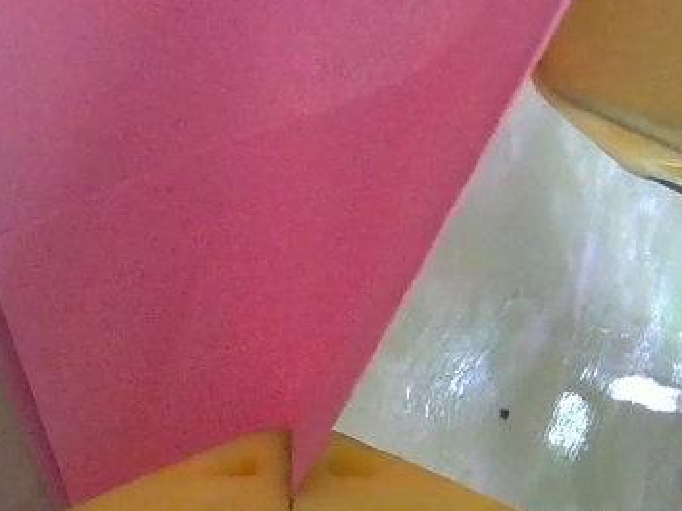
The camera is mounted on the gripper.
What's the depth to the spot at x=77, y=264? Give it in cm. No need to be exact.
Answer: about 8 cm
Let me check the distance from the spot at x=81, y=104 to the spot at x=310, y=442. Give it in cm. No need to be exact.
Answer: about 5 cm
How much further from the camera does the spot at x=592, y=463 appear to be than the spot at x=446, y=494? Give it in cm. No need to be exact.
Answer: about 14 cm
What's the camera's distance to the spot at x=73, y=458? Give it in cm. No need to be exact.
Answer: about 9 cm
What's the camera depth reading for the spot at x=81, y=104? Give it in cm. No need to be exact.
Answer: about 8 cm
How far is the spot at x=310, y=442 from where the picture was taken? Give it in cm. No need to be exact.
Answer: about 9 cm
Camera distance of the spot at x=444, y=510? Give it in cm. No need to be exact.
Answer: about 7 cm
